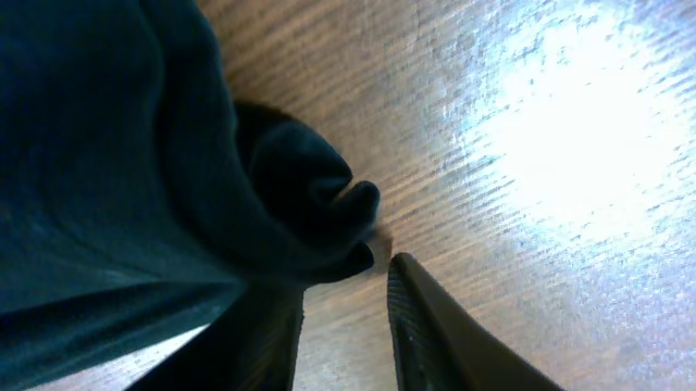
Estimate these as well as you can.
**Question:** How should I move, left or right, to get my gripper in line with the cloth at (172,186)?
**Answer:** Left

